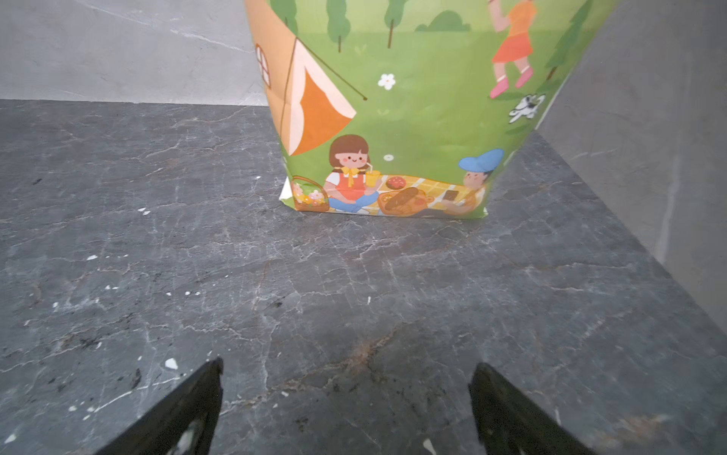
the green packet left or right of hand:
right
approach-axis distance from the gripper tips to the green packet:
97 mm
